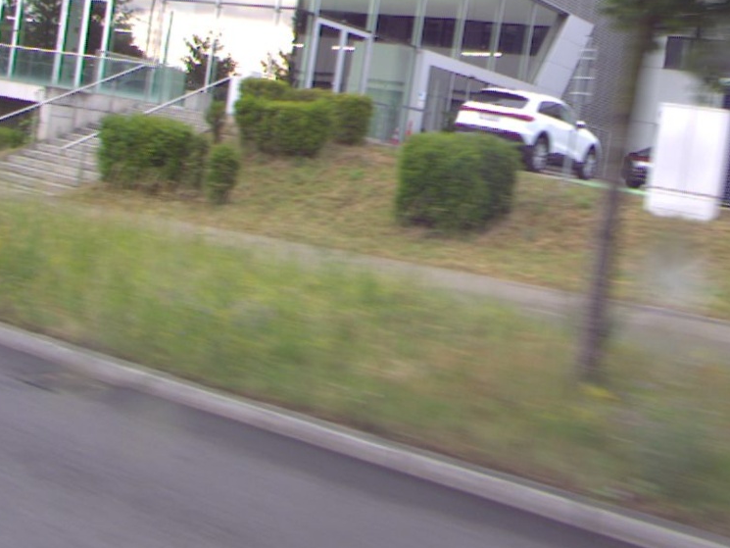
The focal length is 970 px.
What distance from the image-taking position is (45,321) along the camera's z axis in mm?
8180

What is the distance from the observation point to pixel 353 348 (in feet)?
24.3

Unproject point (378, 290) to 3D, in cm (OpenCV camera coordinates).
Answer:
(15, 14, 903)

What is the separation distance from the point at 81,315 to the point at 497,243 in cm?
791

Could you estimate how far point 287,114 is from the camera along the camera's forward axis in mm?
19218

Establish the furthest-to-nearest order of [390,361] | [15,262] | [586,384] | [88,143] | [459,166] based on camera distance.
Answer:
[88,143]
[459,166]
[15,262]
[390,361]
[586,384]

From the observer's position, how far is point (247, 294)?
8.95 metres

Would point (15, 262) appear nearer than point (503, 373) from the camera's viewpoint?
No

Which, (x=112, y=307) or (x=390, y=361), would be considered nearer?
(x=390, y=361)

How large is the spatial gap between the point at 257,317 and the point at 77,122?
685 inches

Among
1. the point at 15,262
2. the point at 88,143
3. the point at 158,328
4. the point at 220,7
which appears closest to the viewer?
the point at 158,328

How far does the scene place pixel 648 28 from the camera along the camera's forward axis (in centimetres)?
632

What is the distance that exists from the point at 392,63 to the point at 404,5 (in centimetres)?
330

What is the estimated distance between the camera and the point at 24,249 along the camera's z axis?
966 centimetres

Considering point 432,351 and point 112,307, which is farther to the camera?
point 112,307

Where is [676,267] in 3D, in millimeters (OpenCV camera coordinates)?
(4400, -80, 13234)

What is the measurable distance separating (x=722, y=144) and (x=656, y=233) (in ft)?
6.03

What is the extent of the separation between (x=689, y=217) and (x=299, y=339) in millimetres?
9592

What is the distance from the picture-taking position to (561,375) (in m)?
6.64

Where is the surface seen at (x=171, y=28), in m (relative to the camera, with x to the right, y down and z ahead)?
(-6.11, -7.64, 32.00)

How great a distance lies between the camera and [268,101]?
19820mm

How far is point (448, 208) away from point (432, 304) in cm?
663

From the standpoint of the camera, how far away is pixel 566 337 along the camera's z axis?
803cm
